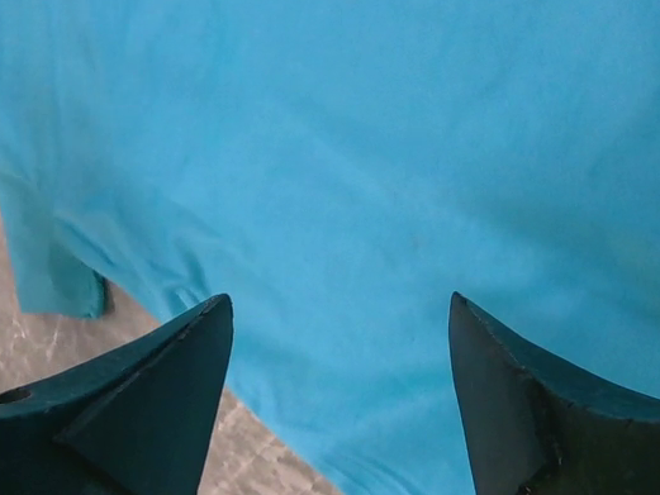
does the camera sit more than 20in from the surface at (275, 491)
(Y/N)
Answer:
N.
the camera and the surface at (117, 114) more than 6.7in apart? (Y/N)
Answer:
Y.
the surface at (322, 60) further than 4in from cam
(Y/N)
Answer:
Y.
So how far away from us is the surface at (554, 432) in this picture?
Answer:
2.6in.
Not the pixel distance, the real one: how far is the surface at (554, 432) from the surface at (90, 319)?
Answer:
15.9in.
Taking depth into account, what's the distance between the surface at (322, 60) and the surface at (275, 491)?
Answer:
10.0in.
